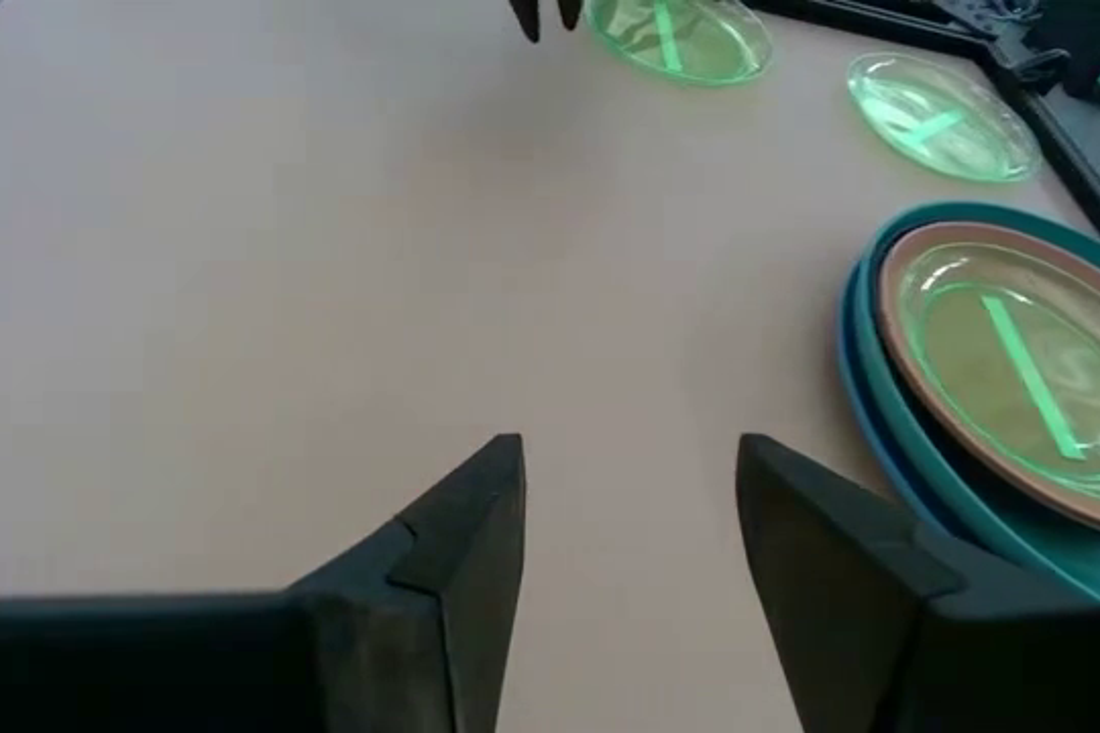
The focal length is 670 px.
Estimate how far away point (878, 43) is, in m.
0.577
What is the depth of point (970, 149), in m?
0.499
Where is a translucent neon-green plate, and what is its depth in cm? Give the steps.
Pixel: (929, 110)
Edge pixels: (849, 73), (1036, 167)
Size in the image = sqrt((1036 - 849)^2 + (167 - 73)^2) = 209 px
True size ≈ 16.1 cm
Distance from the camera = focal length * true size / size in the image = 670 * 16.1 / 209 = 51.6 cm
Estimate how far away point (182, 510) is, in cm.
22.5
